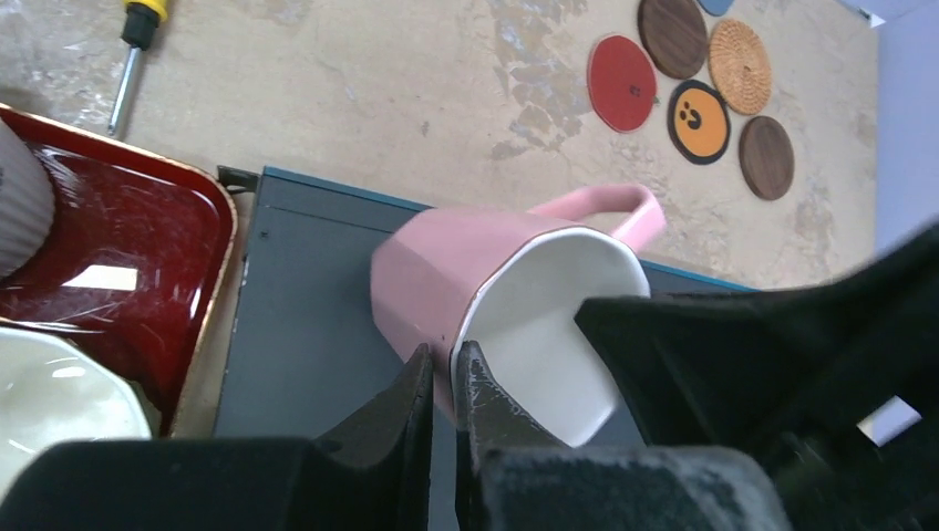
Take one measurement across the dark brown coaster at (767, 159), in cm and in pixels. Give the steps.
Real size: about 9.0 cm
Edges: (767, 116), (767, 199)
Apparent size = 199 - 116 = 83 px
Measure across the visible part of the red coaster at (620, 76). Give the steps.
Real size: about 8.2 cm
Edges: (610, 37), (633, 129)
Apparent size = sqrt((633 - 610)^2 + (129 - 37)^2) = 95 px
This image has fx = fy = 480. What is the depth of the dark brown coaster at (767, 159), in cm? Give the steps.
Distance from the camera = focal length * real size / apparent size = 480 * 9.0 / 83 = 52.0 cm
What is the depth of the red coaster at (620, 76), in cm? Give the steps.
Distance from the camera = focal length * real size / apparent size = 480 * 8.2 / 95 = 41.4 cm
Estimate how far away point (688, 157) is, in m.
0.448
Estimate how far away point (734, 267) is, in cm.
47.5
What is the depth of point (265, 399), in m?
0.231
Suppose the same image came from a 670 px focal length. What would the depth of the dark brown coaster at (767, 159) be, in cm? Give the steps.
Distance from the camera = focal length * real size / apparent size = 670 * 9.0 / 83 = 72.7 cm
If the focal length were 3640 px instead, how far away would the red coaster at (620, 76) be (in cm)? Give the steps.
Distance from the camera = focal length * real size / apparent size = 3640 * 8.2 / 95 = 314.2 cm
